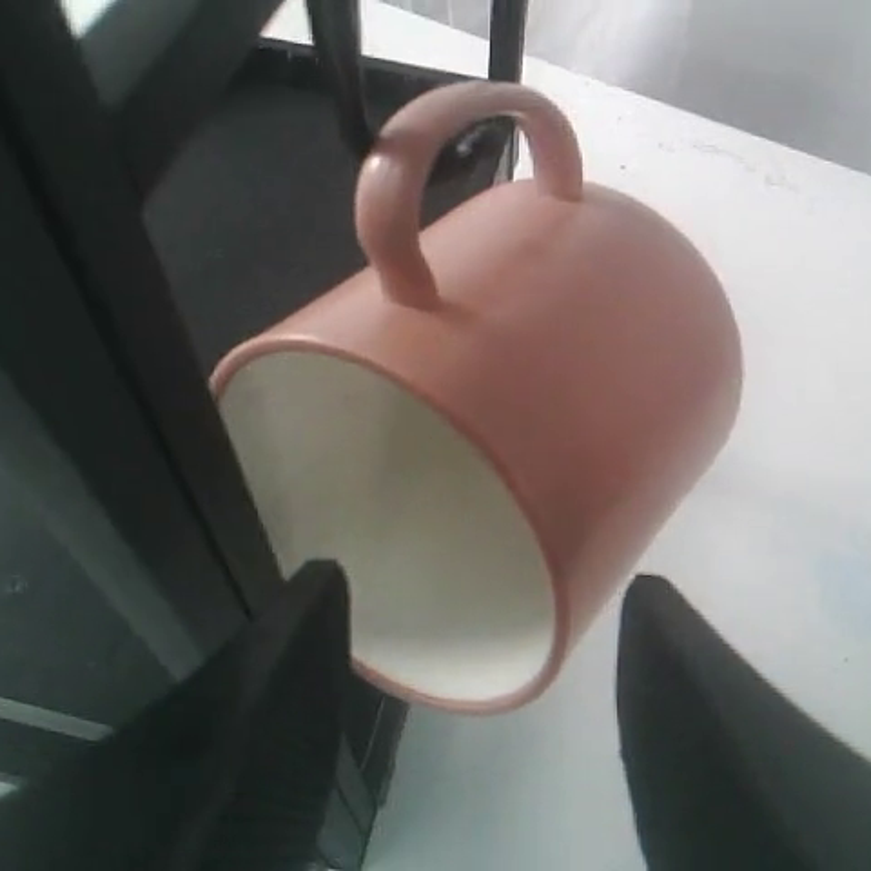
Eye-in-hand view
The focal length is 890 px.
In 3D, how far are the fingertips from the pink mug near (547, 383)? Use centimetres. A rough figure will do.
Looks like 5 cm.
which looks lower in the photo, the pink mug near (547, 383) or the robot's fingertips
In the photo, the robot's fingertips appear lower than the pink mug near (547, 383).
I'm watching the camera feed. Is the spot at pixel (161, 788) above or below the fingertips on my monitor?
In the picture, the spot at pixel (161, 788) is below the fingertips.
